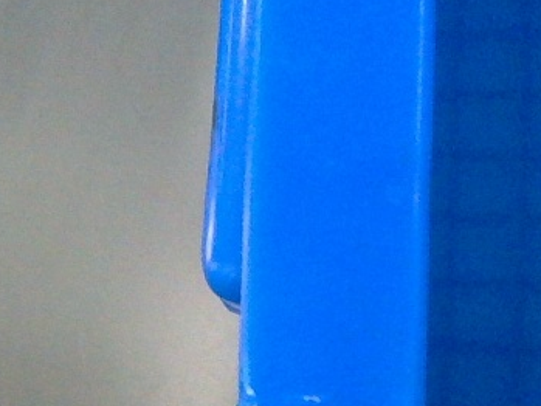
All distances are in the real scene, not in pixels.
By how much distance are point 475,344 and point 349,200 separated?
16.0cm

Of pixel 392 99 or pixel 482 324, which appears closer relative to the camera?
pixel 392 99

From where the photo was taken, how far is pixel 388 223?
63 millimetres

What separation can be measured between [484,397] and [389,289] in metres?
0.160

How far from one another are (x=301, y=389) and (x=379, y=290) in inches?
0.49

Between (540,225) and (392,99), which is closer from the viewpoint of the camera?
(392,99)

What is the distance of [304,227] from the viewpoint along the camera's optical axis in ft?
0.207

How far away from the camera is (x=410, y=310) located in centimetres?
6.1

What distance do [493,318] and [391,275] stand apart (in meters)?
0.158

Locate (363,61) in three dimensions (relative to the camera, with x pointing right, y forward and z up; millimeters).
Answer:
(9, 66, 14)

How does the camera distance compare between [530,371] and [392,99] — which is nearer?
[392,99]

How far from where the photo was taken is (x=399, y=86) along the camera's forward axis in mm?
66

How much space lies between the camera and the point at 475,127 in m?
0.223

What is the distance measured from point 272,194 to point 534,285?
16.7 cm

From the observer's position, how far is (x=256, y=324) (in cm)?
6.2

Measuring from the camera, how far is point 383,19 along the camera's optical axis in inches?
2.63

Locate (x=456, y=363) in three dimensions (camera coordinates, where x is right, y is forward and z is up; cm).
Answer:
(6.2, 20.4, -5.3)

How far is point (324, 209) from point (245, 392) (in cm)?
2.0

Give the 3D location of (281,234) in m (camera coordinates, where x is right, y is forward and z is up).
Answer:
(0.001, 0.063, -0.003)

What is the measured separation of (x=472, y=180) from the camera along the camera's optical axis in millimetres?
218

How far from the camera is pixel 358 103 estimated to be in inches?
2.58
